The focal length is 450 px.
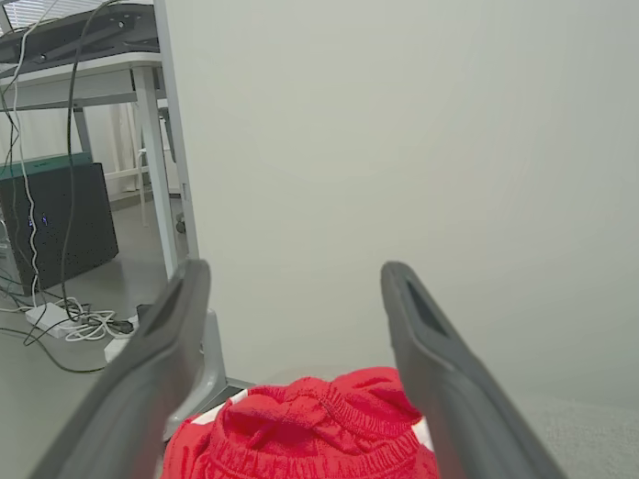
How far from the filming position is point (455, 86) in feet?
2.086

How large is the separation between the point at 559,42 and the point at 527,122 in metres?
0.102

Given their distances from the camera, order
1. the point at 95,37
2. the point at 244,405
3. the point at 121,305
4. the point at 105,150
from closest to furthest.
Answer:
the point at 244,405
the point at 95,37
the point at 121,305
the point at 105,150

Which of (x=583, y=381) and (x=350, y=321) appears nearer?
(x=583, y=381)

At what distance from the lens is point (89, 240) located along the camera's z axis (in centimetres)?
192.7

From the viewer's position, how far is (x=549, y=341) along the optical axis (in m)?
0.678

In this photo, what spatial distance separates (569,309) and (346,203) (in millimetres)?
369

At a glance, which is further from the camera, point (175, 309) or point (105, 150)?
point (105, 150)

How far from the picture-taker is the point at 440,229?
702 millimetres

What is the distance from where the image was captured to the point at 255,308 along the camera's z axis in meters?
0.911

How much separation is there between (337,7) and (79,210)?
158.9 cm

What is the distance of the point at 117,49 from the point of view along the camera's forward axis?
3.361ft

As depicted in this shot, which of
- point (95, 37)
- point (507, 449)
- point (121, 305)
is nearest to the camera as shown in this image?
point (507, 449)

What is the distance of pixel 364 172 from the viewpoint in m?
0.730

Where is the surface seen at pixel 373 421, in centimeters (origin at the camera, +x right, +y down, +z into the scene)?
(3.7, 12.3, 30.5)

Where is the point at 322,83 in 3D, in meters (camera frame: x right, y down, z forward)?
(0.007, -0.248, 0.716)

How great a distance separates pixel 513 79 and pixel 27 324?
161.1 cm

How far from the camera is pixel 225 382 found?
1.011m

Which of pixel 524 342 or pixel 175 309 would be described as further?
pixel 524 342

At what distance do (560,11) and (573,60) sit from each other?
6.2 centimetres

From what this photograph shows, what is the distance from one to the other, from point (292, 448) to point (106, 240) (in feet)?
6.443

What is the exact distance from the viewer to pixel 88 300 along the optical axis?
5.453 feet

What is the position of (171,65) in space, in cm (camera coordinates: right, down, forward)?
(-27.2, -32.2, 82.7)
